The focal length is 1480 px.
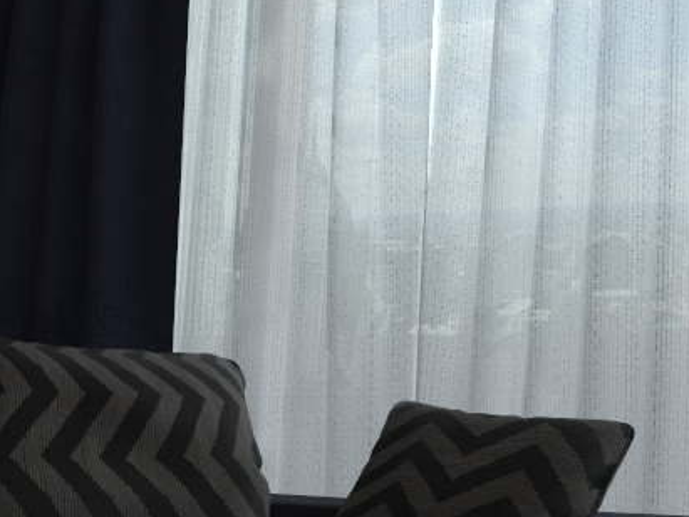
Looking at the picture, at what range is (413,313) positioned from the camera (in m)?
3.02

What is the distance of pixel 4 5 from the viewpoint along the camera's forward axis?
371cm

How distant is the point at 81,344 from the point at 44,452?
1.36 metres

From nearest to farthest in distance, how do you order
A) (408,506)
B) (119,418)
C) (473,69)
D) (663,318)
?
(408,506)
(119,418)
(663,318)
(473,69)

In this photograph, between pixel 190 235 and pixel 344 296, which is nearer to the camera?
pixel 344 296

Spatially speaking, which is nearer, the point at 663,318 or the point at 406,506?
the point at 406,506

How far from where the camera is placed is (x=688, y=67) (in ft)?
9.12

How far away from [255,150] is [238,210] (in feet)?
0.45

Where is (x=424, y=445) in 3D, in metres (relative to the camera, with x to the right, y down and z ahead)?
(0.12, 0.27, 2.14)

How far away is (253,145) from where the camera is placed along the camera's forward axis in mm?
3260

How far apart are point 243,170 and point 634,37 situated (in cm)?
91

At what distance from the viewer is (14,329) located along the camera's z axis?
352 centimetres

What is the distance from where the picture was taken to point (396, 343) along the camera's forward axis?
9.93 ft

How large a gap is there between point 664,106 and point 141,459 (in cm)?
122

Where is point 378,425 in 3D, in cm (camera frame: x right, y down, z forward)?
(7, 34, 305)

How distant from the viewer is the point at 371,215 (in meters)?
3.14

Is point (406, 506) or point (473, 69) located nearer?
point (406, 506)

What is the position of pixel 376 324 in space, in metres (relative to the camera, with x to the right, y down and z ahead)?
(0.07, 0.14, 3.09)

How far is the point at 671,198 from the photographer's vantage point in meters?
2.74

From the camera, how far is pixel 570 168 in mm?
2901

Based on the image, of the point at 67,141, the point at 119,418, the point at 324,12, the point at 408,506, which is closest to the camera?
the point at 408,506

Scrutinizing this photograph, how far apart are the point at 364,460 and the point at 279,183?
2.13ft

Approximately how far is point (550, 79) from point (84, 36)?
1215 mm
